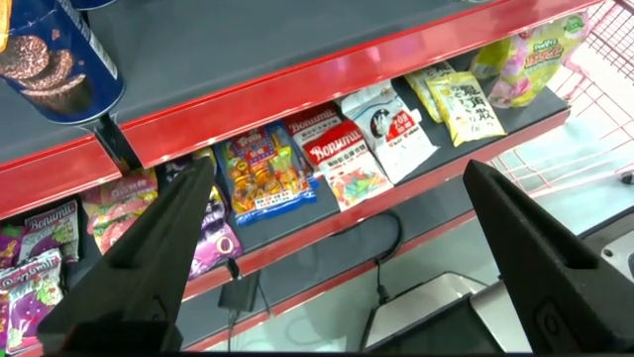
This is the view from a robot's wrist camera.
Is the spot at (39, 99) or the spot at (316, 244) the nearer one? In the comparison between the spot at (39, 99) and the spot at (316, 244), the closer to the camera is the spot at (39, 99).
Which one is closer up, the spot at (577, 20) or the spot at (122, 60)? When the spot at (577, 20) and the spot at (122, 60) are compared by distance to the camera, the closer is the spot at (122, 60).
How far away does the spot at (487, 86) sit from the point where this was shot? In centimetres, please. The photo places the spot at (487, 86) at a depth of 80.1 centimetres.
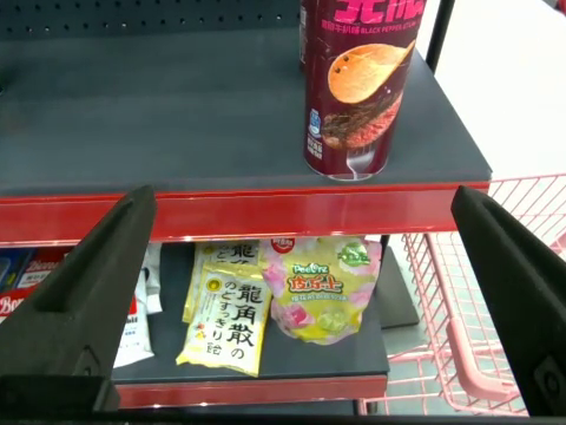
Is the spot at (159, 234) or the spot at (318, 314) the nearer one? In the comparison between the spot at (159, 234) and the spot at (318, 314), the closer to the camera is the spot at (159, 234).
Which one is closer up, the spot at (508, 76) or the spot at (144, 315)? When the spot at (508, 76) and the spot at (144, 315) are compared by distance to the camera, the closer is the spot at (144, 315).
How far away does the spot at (267, 92) sit from the point where this was shot? In centimetres, please. The photo places the spot at (267, 92) at a depth of 38.4 centimetres.
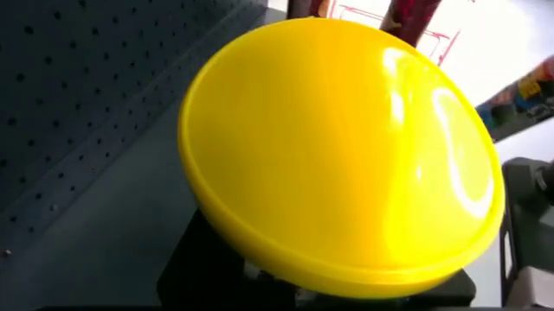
Is the spot at (107, 211) or the spot at (500, 125) the nearer one? In the comparison between the spot at (107, 211) and the spot at (500, 125), the closer to the camera is the spot at (107, 211).
How far away does the spot at (175, 24) sit from the point where this was shot? In centimetres, please. The photo places the spot at (175, 24) at a depth of 34.2 centimetres.
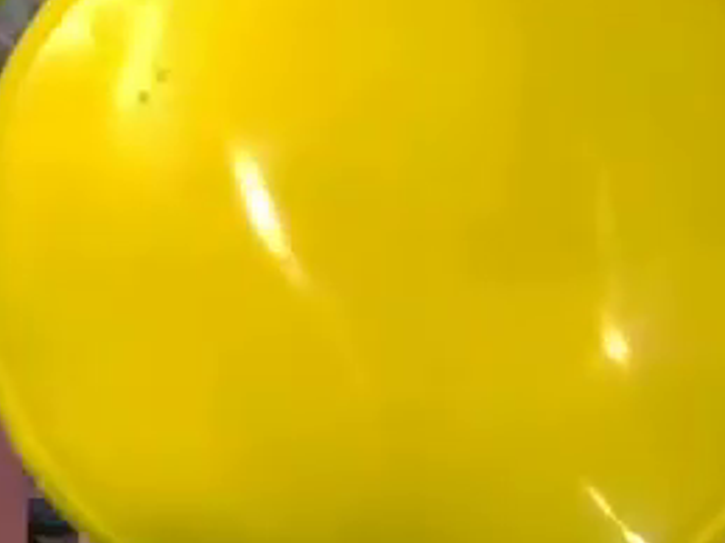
How far away does the spot at (37, 110) sit from the point where this was shot? In centimetres, please. The photo places the spot at (37, 110) at a depth of 7.5 centimetres.
